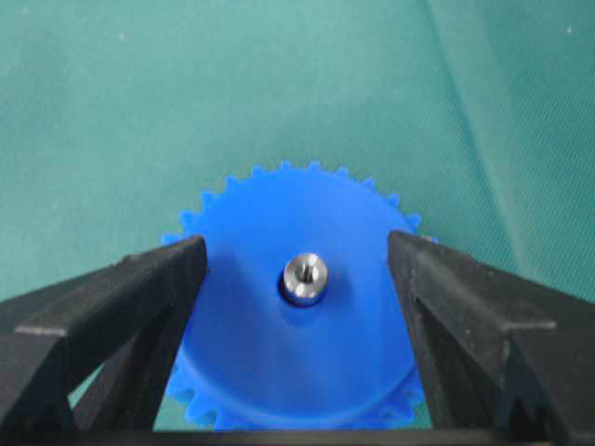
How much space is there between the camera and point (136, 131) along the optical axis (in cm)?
22.0

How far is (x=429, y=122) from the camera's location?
8.64 inches

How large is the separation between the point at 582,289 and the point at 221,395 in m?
0.124

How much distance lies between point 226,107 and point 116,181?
0.157ft

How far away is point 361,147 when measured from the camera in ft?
0.709

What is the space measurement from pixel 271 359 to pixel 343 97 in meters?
0.114

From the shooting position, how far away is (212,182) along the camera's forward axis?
21.1 cm

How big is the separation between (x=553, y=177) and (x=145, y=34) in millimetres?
162

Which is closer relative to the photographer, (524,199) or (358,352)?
(358,352)

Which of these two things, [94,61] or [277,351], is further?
[94,61]

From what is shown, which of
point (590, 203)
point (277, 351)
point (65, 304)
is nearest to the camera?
point (65, 304)

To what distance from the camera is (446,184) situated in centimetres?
21.0

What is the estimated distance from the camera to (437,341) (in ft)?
0.439

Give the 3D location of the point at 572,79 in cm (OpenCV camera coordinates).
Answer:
(10.4, -5.7, 22.6)

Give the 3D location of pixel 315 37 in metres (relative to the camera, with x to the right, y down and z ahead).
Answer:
(0.008, -0.075, 0.234)

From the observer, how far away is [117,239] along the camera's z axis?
0.203 meters

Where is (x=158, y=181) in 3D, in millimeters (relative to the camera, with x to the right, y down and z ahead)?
(-47, -17, 211)

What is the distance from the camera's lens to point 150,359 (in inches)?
5.17

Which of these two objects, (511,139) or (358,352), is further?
(511,139)

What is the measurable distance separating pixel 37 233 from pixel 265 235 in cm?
9.1

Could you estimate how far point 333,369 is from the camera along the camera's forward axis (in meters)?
0.146

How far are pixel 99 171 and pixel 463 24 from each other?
149mm

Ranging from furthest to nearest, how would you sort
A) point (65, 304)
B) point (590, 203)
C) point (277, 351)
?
point (590, 203)
point (277, 351)
point (65, 304)
